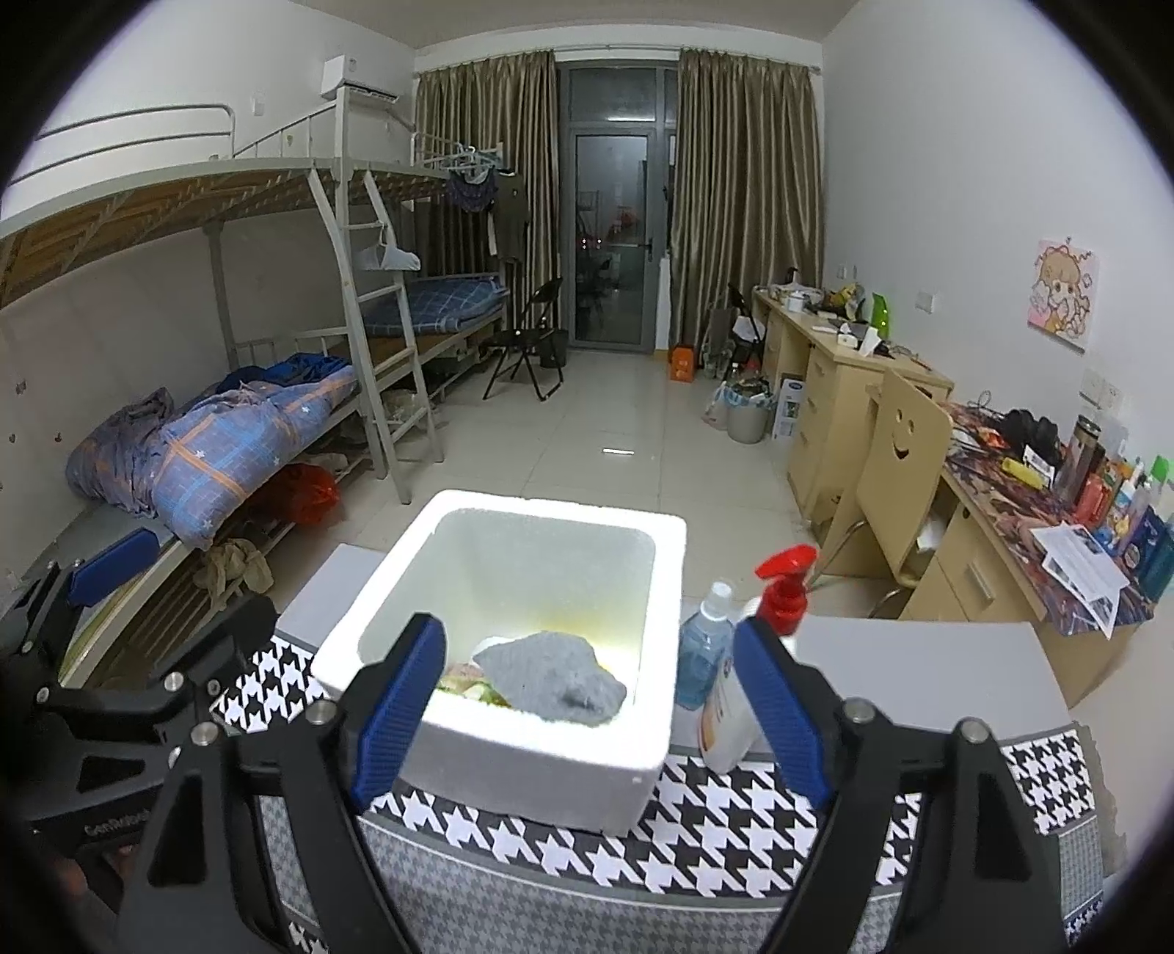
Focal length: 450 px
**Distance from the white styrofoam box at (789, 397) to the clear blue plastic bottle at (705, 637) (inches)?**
90.1 inches

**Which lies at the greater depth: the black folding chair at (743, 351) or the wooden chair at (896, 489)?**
the black folding chair

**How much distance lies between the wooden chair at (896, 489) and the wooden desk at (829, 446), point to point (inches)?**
27.1 inches

